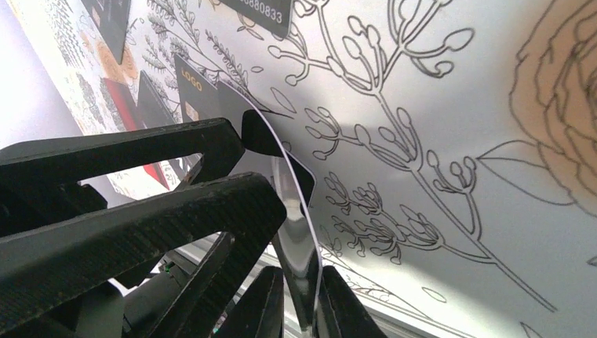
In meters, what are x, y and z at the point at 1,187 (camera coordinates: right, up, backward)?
(-0.094, -0.006, -0.105)

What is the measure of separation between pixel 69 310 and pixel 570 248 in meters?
0.136

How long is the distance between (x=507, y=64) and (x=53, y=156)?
0.123 meters

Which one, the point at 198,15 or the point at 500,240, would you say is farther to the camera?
the point at 198,15

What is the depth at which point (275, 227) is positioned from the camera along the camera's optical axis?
8.6cm

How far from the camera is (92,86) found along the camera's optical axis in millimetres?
302

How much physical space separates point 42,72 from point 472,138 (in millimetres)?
616

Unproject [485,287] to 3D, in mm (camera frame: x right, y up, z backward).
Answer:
(43, -27, -78)

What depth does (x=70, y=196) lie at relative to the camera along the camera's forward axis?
11.4cm

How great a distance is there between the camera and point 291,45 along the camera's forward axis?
0.287ft

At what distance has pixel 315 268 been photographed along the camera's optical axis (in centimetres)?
10.1

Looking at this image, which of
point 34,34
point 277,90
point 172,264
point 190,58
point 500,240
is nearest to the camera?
point 500,240

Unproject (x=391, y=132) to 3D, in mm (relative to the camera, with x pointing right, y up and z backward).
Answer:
(21, 8, -77)

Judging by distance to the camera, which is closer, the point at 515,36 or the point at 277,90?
the point at 515,36

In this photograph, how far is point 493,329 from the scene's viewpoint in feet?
0.269

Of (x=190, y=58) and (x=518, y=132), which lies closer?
(x=518, y=132)

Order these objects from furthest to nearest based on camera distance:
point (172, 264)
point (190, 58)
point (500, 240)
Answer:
point (172, 264)
point (190, 58)
point (500, 240)

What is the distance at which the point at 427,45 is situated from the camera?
0.201 ft

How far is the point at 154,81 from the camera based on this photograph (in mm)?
174

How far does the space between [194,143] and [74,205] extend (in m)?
0.046

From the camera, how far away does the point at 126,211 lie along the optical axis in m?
0.071

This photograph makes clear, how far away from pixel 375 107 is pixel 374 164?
0.61 inches

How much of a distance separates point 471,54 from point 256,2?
0.058 m
